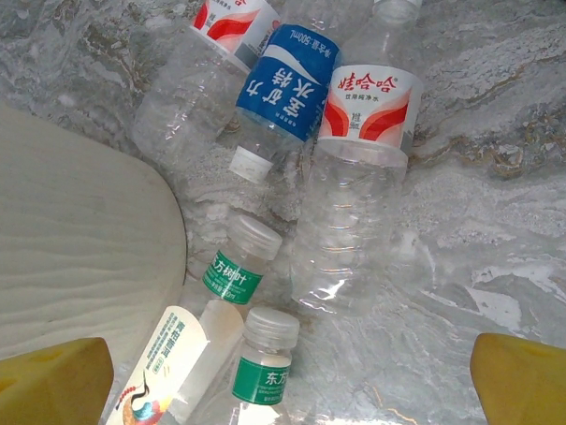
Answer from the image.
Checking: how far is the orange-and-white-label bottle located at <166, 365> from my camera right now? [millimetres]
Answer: The camera is 265 millimetres from the orange-and-white-label bottle located at <166, 365>.
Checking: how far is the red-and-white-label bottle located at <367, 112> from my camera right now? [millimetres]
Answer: The camera is 221 millimetres from the red-and-white-label bottle located at <367, 112>.
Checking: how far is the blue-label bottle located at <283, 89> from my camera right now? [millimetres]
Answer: The camera is 254 millimetres from the blue-label bottle located at <283, 89>.
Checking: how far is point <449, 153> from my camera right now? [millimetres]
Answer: The camera is 258 millimetres from point <449, 153>.
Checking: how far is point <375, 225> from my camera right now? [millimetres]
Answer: The camera is 230 millimetres from point <375, 225>.
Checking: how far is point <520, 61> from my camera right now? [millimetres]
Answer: The camera is 245 millimetres from point <520, 61>.
